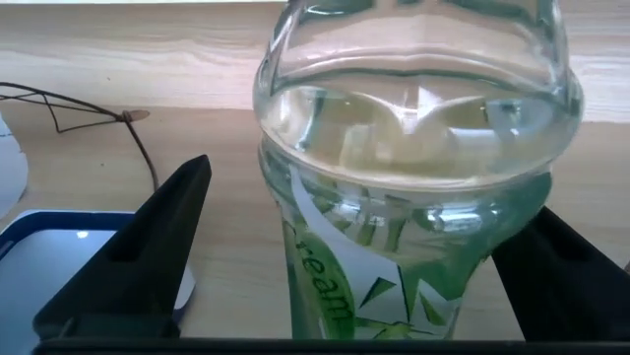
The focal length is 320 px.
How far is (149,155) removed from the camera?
422 millimetres

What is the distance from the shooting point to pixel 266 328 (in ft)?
0.725

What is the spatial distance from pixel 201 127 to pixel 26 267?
0.340 meters

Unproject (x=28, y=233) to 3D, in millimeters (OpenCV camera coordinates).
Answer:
(-165, 32, 185)

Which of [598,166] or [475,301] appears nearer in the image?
[475,301]

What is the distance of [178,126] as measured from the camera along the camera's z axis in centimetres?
49.1

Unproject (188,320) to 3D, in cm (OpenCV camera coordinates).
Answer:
(-8.8, 10.0, 22.5)

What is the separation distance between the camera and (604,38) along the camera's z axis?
392 mm

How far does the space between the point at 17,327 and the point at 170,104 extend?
1.531 ft

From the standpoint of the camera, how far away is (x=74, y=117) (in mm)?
520

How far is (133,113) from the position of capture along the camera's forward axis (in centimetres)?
53.2

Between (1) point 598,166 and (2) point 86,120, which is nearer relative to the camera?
(1) point 598,166

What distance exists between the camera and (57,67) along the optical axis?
556 millimetres

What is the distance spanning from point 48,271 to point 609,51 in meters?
0.594

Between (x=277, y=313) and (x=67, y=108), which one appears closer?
(x=277, y=313)

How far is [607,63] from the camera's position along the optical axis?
40.7cm

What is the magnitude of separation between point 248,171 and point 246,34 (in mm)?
223
